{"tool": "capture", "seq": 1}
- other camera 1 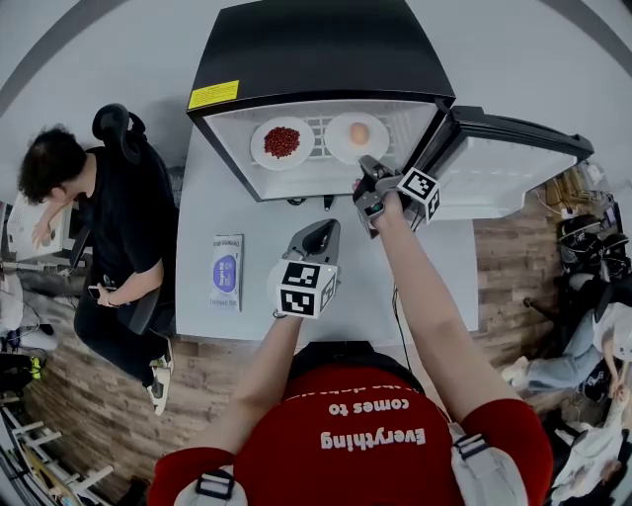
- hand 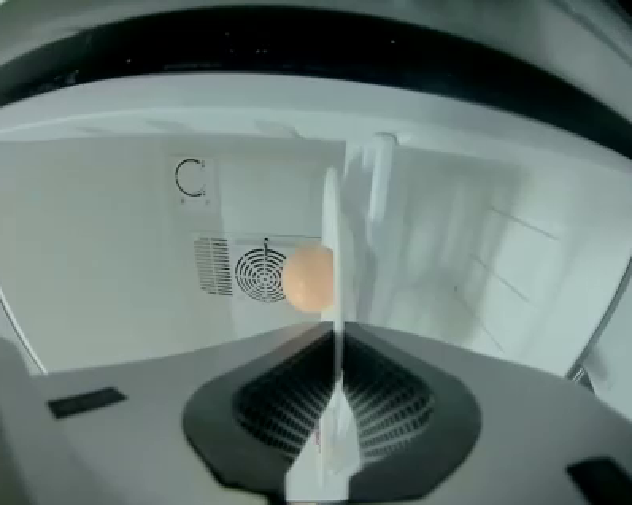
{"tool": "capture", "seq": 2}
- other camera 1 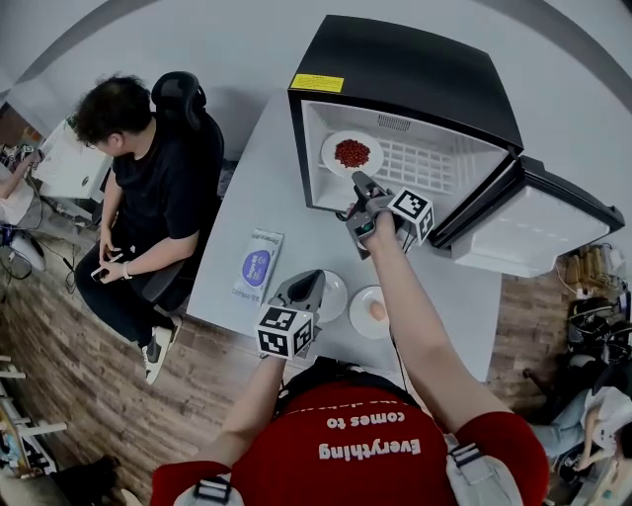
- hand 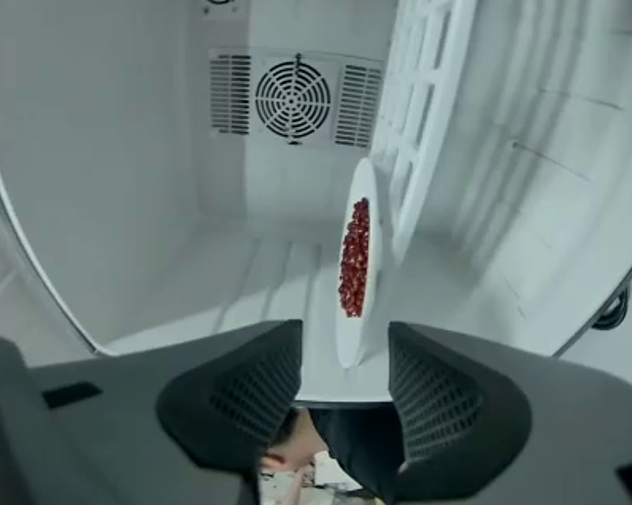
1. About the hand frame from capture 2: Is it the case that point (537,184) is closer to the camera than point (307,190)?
yes
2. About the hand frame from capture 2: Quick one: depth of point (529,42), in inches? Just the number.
5.2
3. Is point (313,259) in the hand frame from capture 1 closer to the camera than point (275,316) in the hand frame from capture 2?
yes
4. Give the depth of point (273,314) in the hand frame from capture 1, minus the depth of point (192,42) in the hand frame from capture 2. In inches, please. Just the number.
6.6
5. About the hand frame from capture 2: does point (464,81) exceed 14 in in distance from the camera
no
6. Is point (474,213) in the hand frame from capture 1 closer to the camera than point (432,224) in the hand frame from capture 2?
yes
